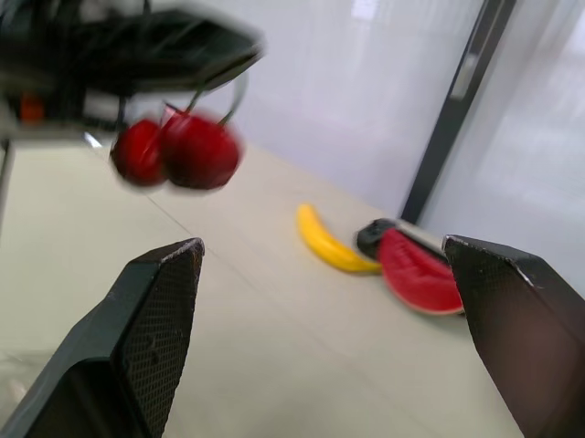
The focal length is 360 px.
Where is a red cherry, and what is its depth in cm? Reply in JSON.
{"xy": [134, 154], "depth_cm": 13.4}
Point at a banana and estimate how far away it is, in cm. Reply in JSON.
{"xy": [342, 257], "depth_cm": 48.0}
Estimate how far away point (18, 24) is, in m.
0.126
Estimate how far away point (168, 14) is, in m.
0.125
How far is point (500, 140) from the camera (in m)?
0.683
